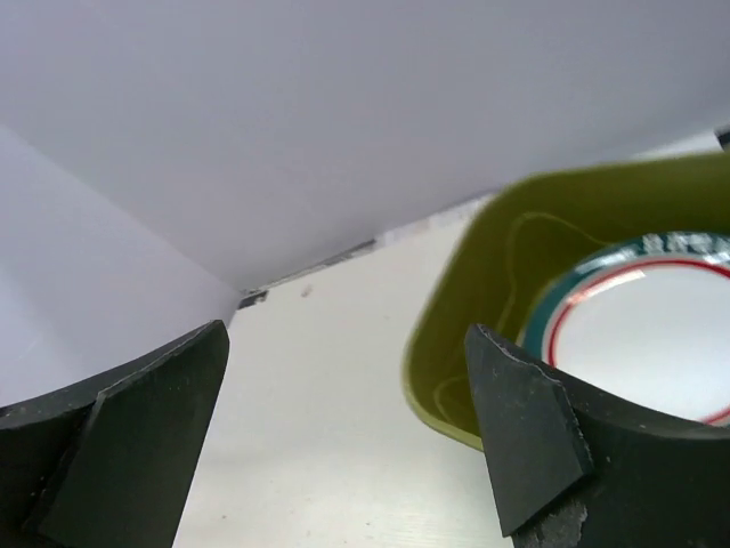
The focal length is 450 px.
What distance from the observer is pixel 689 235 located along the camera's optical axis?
408mm

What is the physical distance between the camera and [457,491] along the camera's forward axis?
1.588 ft

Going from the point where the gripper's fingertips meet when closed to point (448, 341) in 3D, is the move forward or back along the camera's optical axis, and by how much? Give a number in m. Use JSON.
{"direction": "forward", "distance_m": 0.304}

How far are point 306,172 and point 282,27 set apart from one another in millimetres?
256

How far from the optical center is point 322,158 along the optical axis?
77.5 cm

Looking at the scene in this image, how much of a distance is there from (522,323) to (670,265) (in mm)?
162

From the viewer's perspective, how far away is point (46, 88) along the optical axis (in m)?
0.77

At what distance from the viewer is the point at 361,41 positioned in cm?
59.7

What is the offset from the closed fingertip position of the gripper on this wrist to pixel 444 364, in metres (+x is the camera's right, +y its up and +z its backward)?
(0.085, -0.067, -0.296)

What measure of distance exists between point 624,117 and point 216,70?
59.5 cm

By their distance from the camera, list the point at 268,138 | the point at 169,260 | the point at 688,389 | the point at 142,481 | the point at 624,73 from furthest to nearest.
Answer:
the point at 169,260, the point at 268,138, the point at 624,73, the point at 688,389, the point at 142,481

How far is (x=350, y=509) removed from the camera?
0.56 metres

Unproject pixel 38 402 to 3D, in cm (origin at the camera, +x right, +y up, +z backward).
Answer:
(-5.7, -2.1, -7.6)

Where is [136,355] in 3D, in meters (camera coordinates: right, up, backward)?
(-0.486, -0.158, -0.940)

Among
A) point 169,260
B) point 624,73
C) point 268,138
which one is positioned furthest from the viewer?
point 169,260

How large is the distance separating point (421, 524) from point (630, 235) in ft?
1.24

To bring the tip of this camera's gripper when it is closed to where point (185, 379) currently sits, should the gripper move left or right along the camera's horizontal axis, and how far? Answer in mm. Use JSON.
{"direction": "left", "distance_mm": 39}

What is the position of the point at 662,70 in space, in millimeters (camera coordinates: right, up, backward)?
(366, 260, -545)

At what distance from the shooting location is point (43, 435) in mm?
63

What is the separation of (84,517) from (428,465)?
0.50 metres

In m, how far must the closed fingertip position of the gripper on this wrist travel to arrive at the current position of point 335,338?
0.64

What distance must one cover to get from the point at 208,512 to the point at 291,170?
1.979 ft

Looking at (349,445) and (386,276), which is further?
(386,276)

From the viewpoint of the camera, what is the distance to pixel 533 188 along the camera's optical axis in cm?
45.4

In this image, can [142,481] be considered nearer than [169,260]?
Yes

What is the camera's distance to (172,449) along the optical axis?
0.346ft

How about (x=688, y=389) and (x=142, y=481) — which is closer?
(x=142, y=481)
